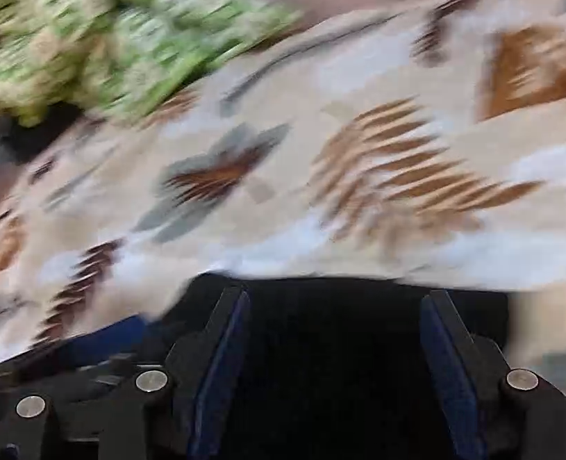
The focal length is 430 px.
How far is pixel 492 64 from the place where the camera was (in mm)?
308

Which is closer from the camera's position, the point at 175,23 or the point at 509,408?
the point at 509,408

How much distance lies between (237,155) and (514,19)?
29.8 cm

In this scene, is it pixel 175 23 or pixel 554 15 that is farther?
pixel 175 23

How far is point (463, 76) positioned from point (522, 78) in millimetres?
53

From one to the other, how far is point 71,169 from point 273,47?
34.3 centimetres

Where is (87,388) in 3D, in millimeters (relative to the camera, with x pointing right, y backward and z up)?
(-78, -149, -63)

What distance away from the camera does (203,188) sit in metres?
0.389

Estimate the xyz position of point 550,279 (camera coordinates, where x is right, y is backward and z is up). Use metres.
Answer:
(0.140, -0.194, -0.030)

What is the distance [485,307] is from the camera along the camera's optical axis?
0.202 m

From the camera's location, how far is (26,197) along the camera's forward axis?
0.606 m

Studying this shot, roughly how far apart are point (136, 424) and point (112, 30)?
59.7 centimetres

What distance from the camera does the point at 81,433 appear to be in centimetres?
7.3

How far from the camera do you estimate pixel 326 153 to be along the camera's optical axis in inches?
13.33

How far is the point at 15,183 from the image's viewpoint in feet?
2.268

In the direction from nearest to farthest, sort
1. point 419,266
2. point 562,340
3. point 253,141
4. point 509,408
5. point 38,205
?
1. point 509,408
2. point 562,340
3. point 419,266
4. point 253,141
5. point 38,205

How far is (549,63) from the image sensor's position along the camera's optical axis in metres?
0.274

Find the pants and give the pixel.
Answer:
(340, 438)
